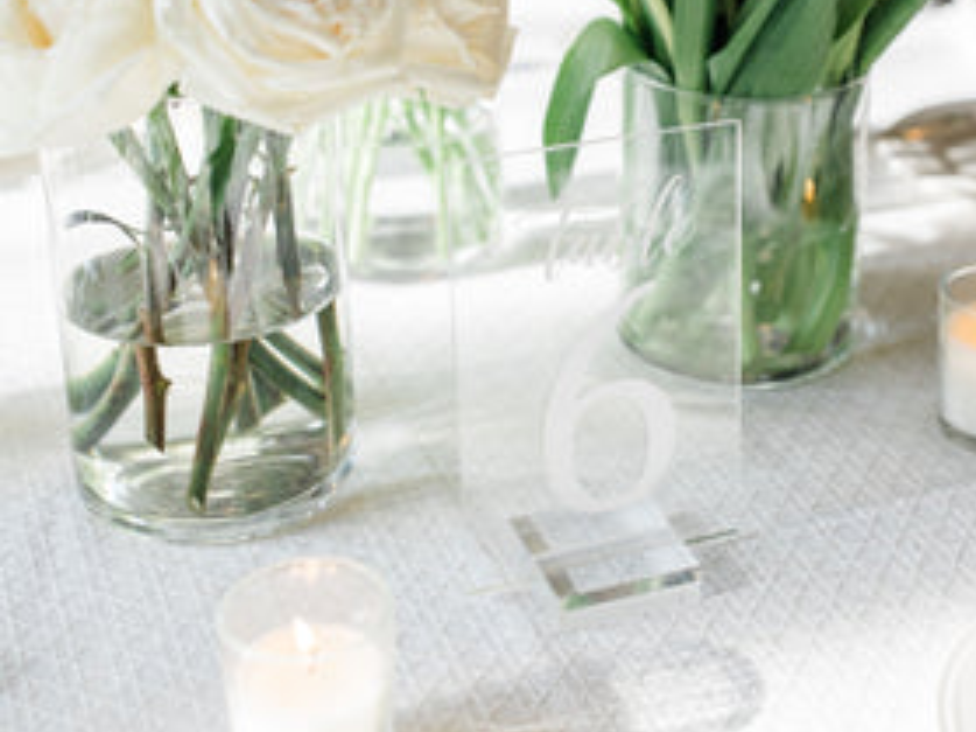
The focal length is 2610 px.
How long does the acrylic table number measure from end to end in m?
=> 0.173 m
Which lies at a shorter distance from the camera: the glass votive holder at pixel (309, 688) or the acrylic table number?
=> the glass votive holder
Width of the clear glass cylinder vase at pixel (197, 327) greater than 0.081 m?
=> yes
